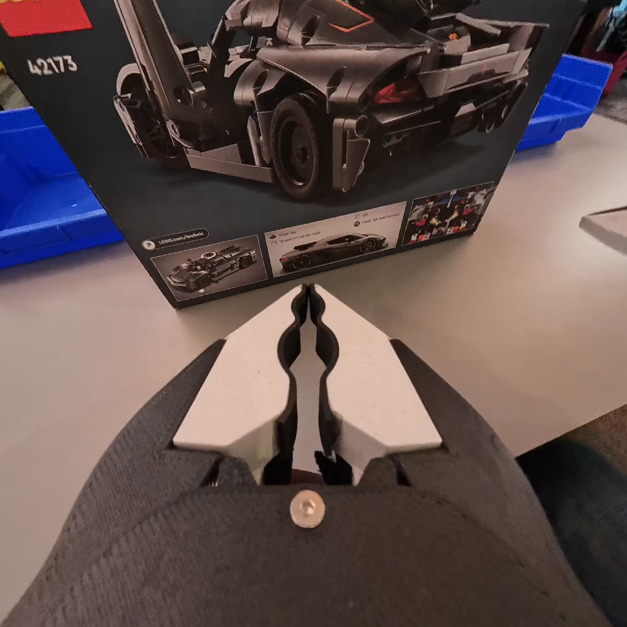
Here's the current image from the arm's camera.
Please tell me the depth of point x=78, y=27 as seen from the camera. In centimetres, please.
14.4

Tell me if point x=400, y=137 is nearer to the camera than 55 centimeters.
Yes

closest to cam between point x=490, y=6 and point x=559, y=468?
point x=490, y=6

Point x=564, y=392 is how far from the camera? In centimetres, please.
23.7

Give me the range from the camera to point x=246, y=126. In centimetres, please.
19.9

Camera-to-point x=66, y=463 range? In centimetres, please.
21.7

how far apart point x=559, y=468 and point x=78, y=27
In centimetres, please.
46.1

